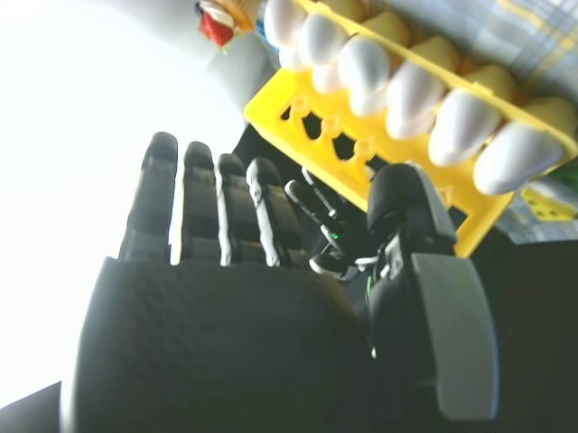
### Which one is less deep in the scene, the spot at pixel (272, 56) or the spot at pixel (519, 27)? Tell me briefly.
Going with the spot at pixel (519, 27).

### Tell me how far into the scene the spot at pixel (514, 43) sits, measured from the camera. Tell me briefly.
That's 184 millimeters.

### Find the distance between the spot at pixel (507, 26) and the camera. Tell me briefly.
Roughly 177 millimeters from the viewpoint.

### I want to know how far the spot at pixel (500, 81) is from the camera. Tell me briefly.
Roughly 192 millimeters.

### Which object has the greater depth, the spot at pixel (553, 91) or the spot at pixel (231, 15)? Tell me briefly.
The spot at pixel (231, 15).

### What's the spatial distance between the spot at pixel (507, 26) and the spot at pixel (514, 43)? Tell me briefly.
It comes to 13 millimeters.

### Using depth, how far is the spot at pixel (231, 15) from the spot at pixel (553, 91)? Tell me briefly.
About 320 millimeters.

